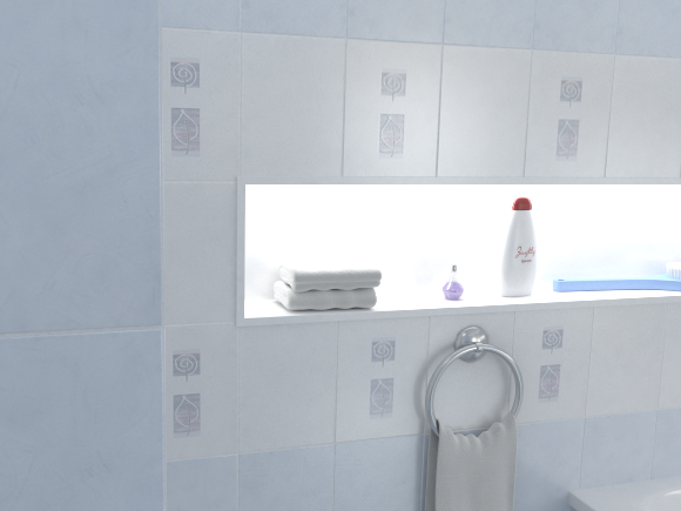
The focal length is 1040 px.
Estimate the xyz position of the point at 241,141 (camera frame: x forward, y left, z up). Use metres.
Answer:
(2.43, 0.23, 0.26)

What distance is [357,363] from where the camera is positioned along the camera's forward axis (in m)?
2.63

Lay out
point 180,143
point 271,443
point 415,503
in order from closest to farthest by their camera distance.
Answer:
point 180,143 → point 271,443 → point 415,503

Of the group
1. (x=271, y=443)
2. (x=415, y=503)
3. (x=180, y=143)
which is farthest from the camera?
(x=415, y=503)

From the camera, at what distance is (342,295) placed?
2.60 metres

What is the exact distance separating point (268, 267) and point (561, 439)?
97 centimetres

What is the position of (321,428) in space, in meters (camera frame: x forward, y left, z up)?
(2.62, 0.05, -0.44)

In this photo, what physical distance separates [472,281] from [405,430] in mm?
488

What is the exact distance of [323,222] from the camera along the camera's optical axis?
2738 millimetres

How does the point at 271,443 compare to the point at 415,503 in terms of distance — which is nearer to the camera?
the point at 271,443

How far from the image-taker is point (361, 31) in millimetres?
2494

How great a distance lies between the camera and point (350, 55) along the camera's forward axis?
8.18ft

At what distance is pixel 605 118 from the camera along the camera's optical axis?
2773 mm

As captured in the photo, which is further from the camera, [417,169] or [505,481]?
[505,481]

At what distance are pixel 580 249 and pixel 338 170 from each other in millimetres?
895

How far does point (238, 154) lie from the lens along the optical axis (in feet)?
7.98

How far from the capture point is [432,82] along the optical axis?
2.58 meters

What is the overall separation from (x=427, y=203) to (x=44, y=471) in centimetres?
200

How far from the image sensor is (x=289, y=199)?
2.70 metres

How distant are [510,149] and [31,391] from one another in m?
1.94

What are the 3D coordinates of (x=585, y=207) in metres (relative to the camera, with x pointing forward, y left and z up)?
(3.02, -0.71, 0.14)

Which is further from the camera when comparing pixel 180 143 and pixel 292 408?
pixel 292 408

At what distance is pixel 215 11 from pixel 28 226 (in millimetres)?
1552
